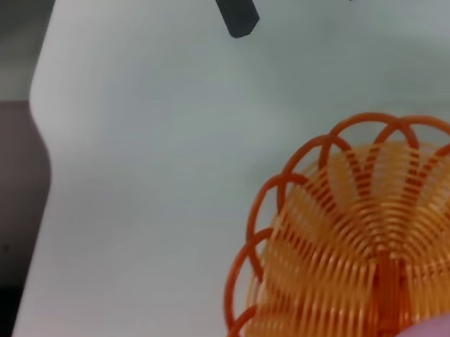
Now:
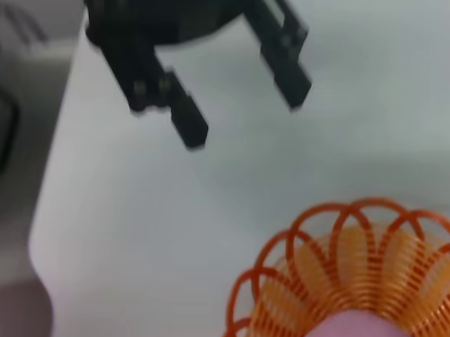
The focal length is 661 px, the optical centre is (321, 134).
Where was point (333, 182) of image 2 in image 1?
[376, 76]
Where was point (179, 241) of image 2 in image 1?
[198, 115]
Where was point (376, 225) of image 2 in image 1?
[424, 146]
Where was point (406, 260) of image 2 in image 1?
[449, 190]
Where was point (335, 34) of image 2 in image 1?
out of view
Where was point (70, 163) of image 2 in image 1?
[84, 1]
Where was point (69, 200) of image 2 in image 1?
[80, 46]
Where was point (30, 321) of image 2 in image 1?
[30, 141]
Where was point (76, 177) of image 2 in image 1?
[89, 19]
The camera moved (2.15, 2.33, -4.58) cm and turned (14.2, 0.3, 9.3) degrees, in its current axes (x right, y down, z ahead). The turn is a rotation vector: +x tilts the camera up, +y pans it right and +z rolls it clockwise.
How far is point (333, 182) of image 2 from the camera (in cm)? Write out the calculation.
In image 1: (376, 76)
Lens distortion: small
With the camera's turn undone = (376, 76) rotated by (-14.2, -0.3, -9.3) degrees = (376, 232)
Parallax in y = 232 - 182 = 50 px
Pixels from centre = 232 - 134 = 98 px
Depth = (focal length * move down - pixels from centre * move ahead) / parallax = (661 * 2.33 - 98 * (-4.58)) / 50 = (1540.13 - (-448.84)) / 50 = 1988.97 / 50 = 39.8 cm
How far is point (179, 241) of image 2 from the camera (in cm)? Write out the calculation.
In image 1: (198, 115)
Lens distortion: small
With the camera's turn undone = (198, 115) rotated by (-14.2, -0.3, -9.3) degrees = (203, 302)
Parallax in y = 302 - 241 = 61 px
Pixels from centre = 302 - 134 = 168 px
Depth = (focal length * move down - pixels from centre * move ahead) / parallax = (661 * 2.33 - 168 * (-4.58)) / 61 = (1540.13 - (-769.44)) / 61 = 2309.57 / 61 = 37.9 cm
